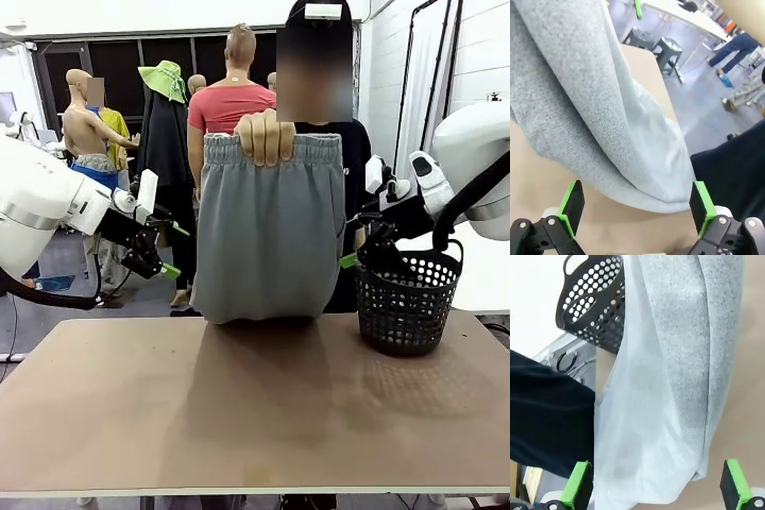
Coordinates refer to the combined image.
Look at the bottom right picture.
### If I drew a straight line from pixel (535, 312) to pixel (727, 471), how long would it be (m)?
roughly 1.387 meters

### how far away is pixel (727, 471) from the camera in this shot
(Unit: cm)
roughly 11.5 centimeters

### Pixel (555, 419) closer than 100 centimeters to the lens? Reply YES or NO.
YES

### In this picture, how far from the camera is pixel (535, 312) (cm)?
roughly 127.2 centimeters

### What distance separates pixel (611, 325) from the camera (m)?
roughly 0.559 meters

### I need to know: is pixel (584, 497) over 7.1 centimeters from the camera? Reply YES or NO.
YES

